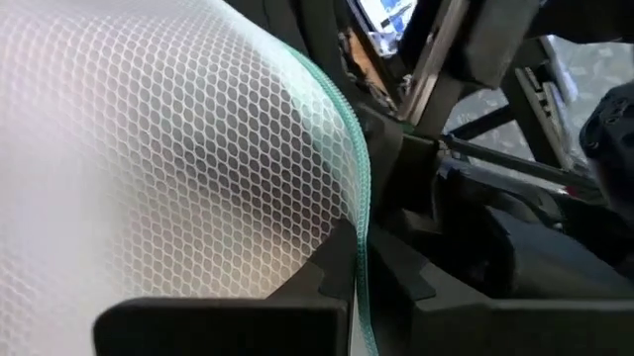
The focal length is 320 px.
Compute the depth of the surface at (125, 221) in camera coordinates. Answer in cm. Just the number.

12.5

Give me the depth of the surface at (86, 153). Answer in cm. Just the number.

12.3

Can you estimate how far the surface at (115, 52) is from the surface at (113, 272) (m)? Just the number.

0.085

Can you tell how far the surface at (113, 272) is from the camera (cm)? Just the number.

12.5

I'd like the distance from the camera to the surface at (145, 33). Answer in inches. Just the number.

4.8

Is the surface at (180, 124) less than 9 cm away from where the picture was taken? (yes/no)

no

